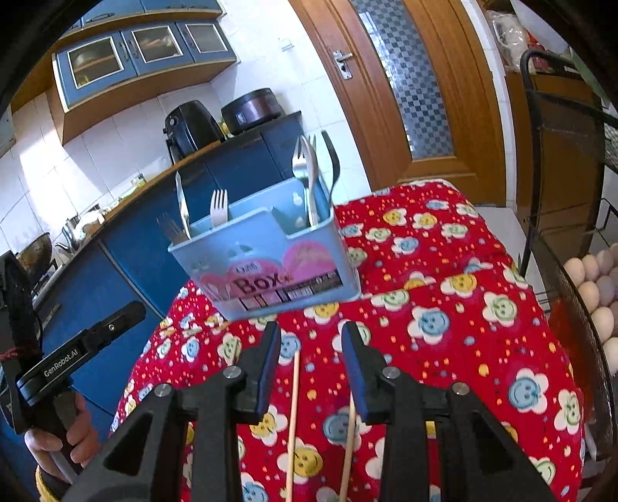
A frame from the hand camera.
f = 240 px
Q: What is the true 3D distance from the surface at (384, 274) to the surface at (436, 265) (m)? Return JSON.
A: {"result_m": 0.065}
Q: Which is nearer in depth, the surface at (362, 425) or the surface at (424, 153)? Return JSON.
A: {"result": "surface at (362, 425)"}
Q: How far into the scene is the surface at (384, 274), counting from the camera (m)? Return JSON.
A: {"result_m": 0.280}
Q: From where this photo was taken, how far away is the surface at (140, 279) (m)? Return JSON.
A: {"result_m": 0.568}
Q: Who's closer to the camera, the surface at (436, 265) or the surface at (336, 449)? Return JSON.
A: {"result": "surface at (336, 449)"}
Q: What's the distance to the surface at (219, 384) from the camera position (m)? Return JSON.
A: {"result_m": 0.070}
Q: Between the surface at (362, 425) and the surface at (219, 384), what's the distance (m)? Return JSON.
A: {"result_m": 0.135}
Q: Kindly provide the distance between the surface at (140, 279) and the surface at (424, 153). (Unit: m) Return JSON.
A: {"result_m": 1.412}
